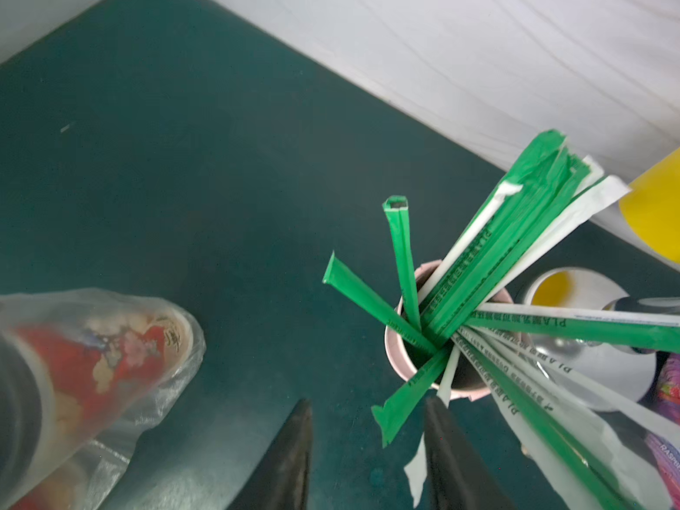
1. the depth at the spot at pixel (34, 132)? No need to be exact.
approximately 44cm
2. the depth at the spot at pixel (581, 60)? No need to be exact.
approximately 27cm
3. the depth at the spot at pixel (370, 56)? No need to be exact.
approximately 42cm
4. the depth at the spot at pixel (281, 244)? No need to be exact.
approximately 38cm
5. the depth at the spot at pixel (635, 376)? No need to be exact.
approximately 31cm
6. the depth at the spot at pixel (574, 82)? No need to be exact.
approximately 29cm
